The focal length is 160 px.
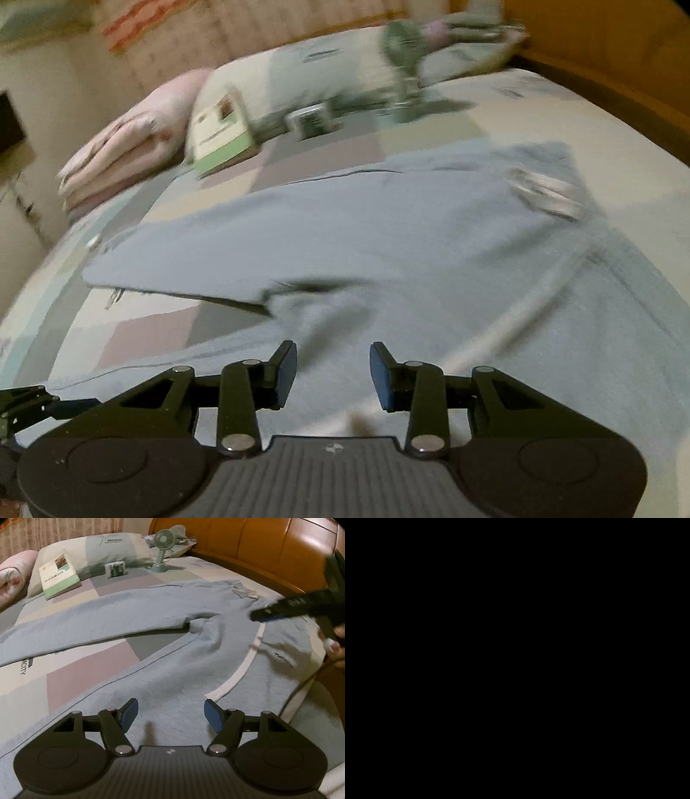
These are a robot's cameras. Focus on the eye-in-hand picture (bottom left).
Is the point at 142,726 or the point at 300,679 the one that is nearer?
the point at 142,726

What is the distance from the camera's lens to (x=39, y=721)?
0.17 meters

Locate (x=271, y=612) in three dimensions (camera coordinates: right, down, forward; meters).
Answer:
(0.139, -0.071, 0.183)

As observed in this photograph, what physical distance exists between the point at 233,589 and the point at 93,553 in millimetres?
635

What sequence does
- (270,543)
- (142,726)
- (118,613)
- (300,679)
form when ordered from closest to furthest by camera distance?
(142,726) → (300,679) → (118,613) → (270,543)

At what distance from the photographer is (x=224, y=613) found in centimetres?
36.0

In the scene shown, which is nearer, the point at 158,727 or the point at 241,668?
the point at 158,727

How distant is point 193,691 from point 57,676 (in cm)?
23.0

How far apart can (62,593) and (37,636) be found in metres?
0.31

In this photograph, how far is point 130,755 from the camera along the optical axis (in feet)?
0.19

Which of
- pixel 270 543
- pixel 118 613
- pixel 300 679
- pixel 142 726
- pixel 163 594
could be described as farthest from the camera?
pixel 270 543

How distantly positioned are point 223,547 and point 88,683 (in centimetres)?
100.5

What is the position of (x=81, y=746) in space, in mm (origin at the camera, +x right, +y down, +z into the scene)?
(-40, 36, 57)

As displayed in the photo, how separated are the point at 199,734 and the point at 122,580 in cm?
58.9

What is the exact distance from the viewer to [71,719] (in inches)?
3.06

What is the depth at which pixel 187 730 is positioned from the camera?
0.597ft

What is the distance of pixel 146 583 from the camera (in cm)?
51.9

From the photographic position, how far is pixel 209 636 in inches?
11.94

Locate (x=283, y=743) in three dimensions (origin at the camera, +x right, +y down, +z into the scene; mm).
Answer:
(51, 36, 53)

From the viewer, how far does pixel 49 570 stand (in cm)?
48.0

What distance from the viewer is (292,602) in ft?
0.52

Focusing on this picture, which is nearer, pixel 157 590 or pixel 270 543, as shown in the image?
pixel 157 590
